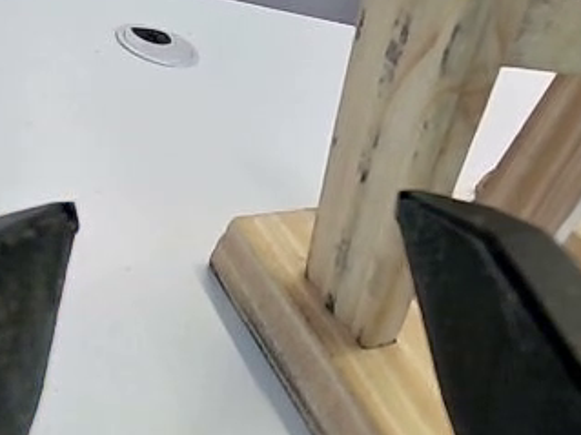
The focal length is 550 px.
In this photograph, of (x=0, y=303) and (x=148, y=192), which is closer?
(x=0, y=303)

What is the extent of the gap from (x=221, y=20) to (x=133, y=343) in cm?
36.1

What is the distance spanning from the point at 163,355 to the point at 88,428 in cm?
3.8

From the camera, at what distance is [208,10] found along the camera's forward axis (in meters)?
0.484

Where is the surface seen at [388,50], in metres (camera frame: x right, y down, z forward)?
(0.026, -0.045, 0.152)

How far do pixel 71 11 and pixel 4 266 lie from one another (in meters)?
0.349

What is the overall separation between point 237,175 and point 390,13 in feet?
0.542

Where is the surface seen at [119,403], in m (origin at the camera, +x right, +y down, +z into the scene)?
(-0.054, 0.059, 0.171)

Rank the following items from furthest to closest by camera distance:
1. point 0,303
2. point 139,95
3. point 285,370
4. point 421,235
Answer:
point 139,95 > point 285,370 > point 421,235 > point 0,303

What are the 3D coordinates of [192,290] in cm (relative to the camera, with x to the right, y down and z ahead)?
(-4.0, 3.0, 22.3)

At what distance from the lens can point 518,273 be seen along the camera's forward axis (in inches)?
2.81

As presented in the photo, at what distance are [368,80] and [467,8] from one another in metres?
0.034

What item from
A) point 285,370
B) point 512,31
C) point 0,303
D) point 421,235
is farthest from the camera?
point 285,370

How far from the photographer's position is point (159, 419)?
0.570ft

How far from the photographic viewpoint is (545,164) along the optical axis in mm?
237

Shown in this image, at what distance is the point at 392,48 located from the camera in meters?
0.151

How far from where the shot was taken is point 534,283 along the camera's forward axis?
70 millimetres

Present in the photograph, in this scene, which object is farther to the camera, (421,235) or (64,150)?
(64,150)

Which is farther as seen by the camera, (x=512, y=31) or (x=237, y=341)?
(x=237, y=341)

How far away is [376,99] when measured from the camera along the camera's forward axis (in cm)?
16.0

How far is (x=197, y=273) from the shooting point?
230 mm

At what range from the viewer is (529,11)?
152 millimetres
